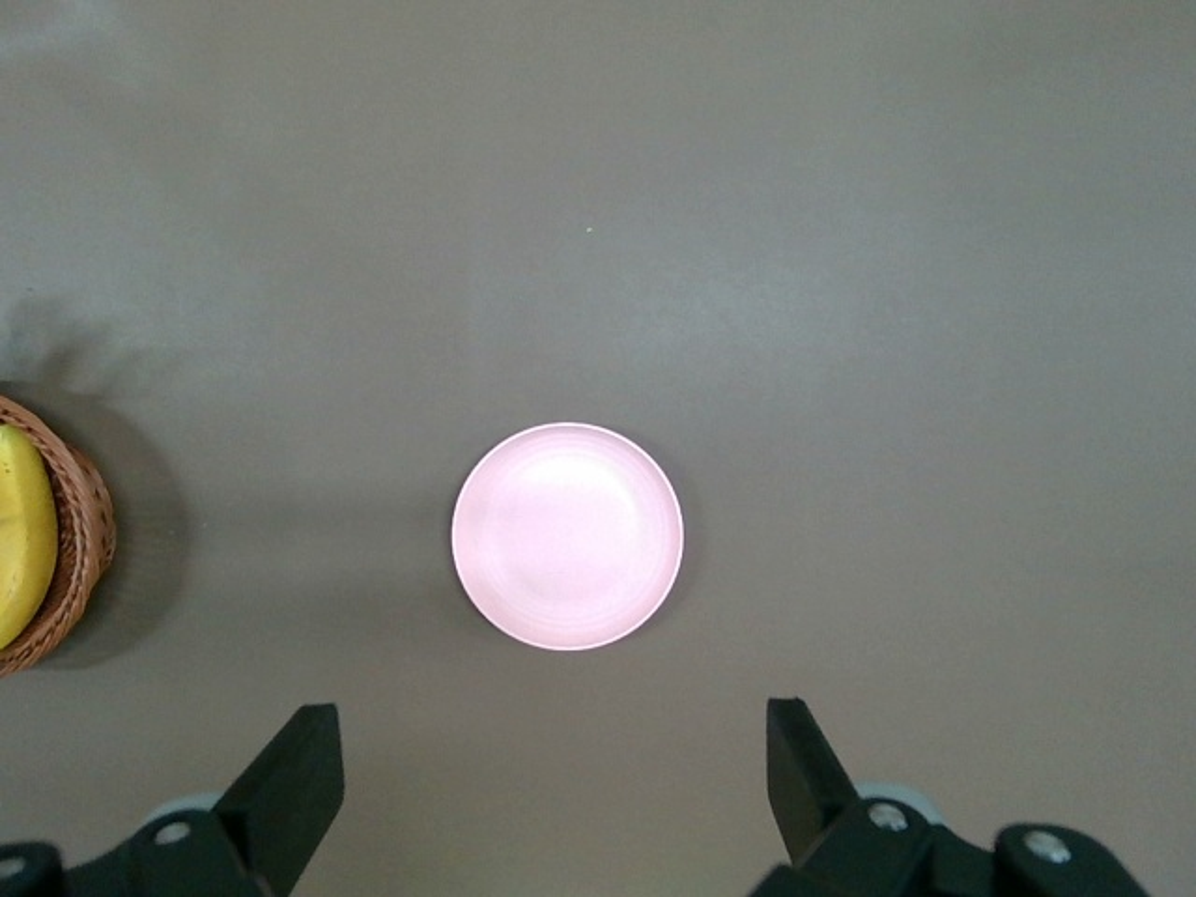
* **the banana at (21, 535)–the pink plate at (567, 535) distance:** 44.2 cm
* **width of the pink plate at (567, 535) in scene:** 20.0 cm
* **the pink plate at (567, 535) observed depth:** 63.4 cm
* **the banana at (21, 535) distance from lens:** 57.9 cm
